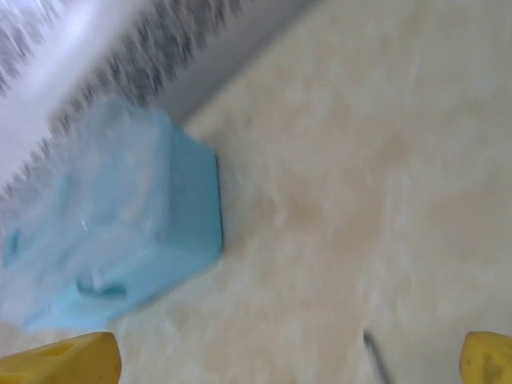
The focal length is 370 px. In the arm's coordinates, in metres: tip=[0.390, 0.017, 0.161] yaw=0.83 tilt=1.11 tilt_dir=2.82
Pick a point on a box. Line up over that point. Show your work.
Box: at (113, 228)
Where the gripper would land: (459, 381)
Gap right in the image ≈ -0.204 m
Gap up in the image ≈ 0.114 m
Image right, in the arm's axes = (cos(yaw), sin(yaw)) = (cos(0.83), sin(0.83)) = (0.675, 0.738)
Image up, in the arm's axes = (-sin(yaw), cos(yaw)) = (-0.738, 0.675)
Move = gap right · image right + gap up · image up = -0.204 · (0.675, 0.738) + 0.114 · (-0.738, 0.675) = (-0.222, -0.074) m
New position = tip + move = (0.390, 0.017) + (-0.222, -0.074) = (0.168, -0.057) m
Length of the move = √((-0.222)² + (-0.074)²) = 0.234 m
Lined up to begin with (within 0.02 m)? 0.234 ≥ 0.02, so no
